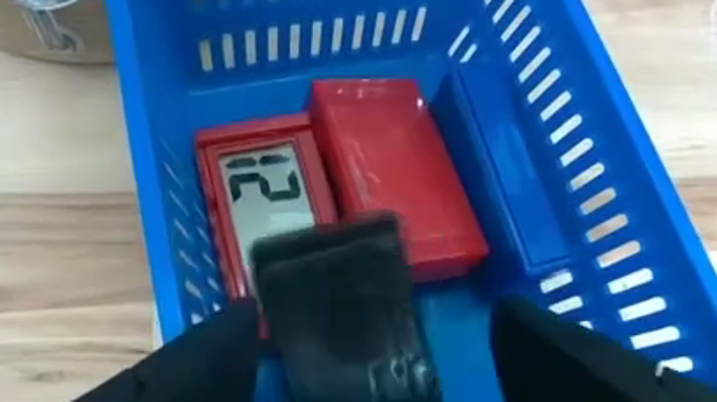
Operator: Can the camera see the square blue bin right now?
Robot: Yes
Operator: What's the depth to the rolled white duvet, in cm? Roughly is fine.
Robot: No rolled white duvet visible
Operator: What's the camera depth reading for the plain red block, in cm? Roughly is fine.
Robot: 16 cm
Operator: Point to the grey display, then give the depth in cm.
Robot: <260, 199>, 16 cm
